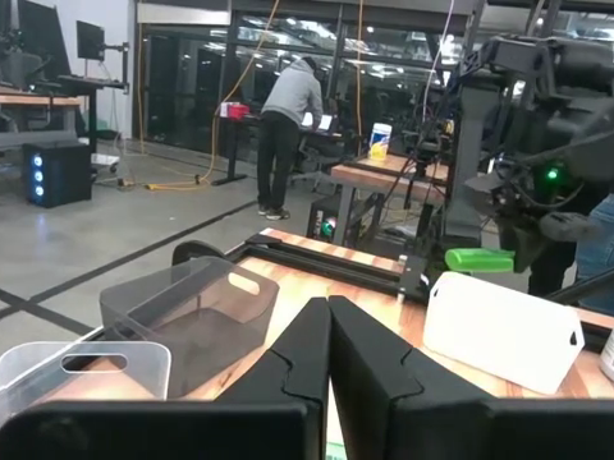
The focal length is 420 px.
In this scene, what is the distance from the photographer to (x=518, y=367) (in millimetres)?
551

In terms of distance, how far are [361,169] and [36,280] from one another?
1768mm

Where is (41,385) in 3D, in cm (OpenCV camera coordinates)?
(-26.0, 15.2, 39.2)

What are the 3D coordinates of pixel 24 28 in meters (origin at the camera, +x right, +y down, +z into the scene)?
(-2.377, -1.698, 3.390)

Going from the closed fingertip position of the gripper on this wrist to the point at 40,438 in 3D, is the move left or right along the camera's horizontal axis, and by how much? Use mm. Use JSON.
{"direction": "left", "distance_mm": 29}

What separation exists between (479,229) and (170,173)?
4.141 meters

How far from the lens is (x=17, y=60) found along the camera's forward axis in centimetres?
331.9

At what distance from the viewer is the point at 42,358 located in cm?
37.6

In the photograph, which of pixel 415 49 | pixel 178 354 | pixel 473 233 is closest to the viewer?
pixel 178 354

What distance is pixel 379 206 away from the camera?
95.63 inches

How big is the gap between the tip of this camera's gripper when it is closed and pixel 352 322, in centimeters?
2.2

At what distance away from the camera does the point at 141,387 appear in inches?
17.00

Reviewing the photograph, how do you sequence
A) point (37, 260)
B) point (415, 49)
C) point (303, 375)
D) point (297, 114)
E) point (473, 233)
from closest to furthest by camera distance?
point (303, 375), point (473, 233), point (37, 260), point (297, 114), point (415, 49)

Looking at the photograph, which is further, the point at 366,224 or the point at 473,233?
the point at 366,224

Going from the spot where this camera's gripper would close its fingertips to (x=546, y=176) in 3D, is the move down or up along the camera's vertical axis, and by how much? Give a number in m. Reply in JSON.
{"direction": "up", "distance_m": 0.082}

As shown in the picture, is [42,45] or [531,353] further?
[42,45]

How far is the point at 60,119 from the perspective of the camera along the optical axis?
3.339 metres

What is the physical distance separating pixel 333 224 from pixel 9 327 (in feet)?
5.664

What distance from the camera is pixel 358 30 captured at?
4.137 metres

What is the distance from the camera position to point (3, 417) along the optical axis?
0.361m

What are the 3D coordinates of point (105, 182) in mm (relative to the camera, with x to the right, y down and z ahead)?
(-1928, -458, 3889)

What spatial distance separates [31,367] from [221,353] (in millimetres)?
191

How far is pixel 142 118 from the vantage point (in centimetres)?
499.7

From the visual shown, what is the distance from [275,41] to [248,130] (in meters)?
1.165

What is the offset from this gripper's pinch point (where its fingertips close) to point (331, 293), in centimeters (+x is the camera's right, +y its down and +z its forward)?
(3.7, 9.3, 63.0)

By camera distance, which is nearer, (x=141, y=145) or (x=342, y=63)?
(x=342, y=63)

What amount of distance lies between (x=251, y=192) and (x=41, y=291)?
2.535 m
